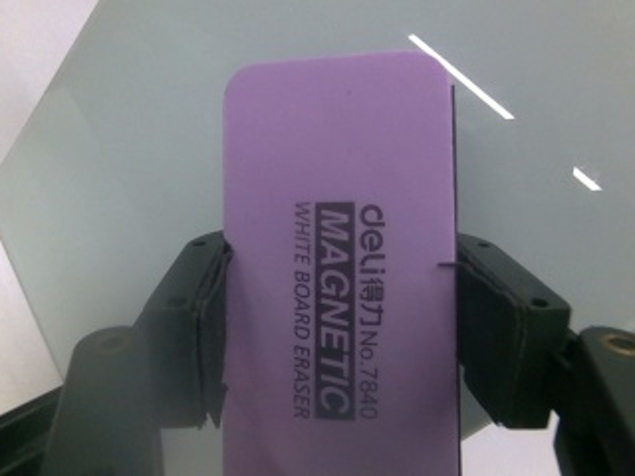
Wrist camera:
Q: If you stretched a string from the point at [383, 151] straight to the purple whiteboard eraser near [338, 246], how long would it be? A rough figure will do.
A: 20 mm
Q: Could you estimate how far the purple whiteboard eraser near [338, 246] is from the camera? A rough figure will do.
A: 81 mm
Q: Estimate the real-world distance between the point at [153, 320] and the point at [558, 252]. A rough figure will do.
A: 93 mm
Q: Would you say the point at [286, 302] or the point at [570, 181] is farther from the camera?
A: the point at [570, 181]
Q: Which is closer: the point at [558, 252], the point at [171, 26]?
A: the point at [558, 252]
Q: Need the closer of the point at [383, 151] and the point at [133, 217] to the camera.
A: the point at [383, 151]
Q: Estimate how far the point at [570, 181] lies from the point at [171, 26] in the physical scene. A rough figure will do.
A: 147 mm
